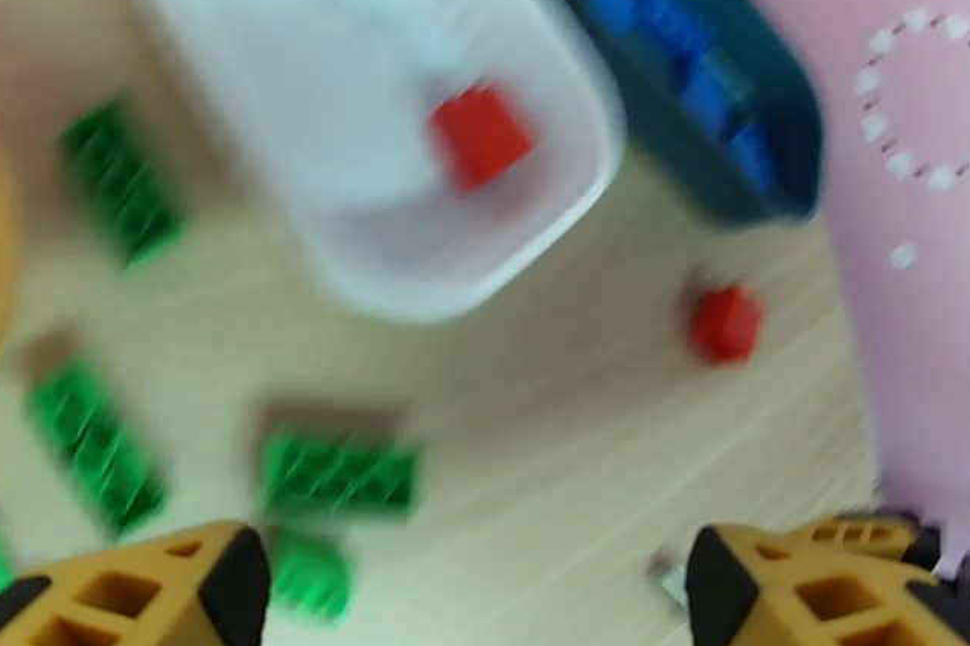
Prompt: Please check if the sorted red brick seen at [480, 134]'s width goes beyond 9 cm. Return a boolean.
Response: False

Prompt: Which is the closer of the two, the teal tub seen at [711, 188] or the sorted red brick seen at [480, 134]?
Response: The sorted red brick

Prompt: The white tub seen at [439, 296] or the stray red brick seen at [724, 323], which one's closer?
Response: The white tub

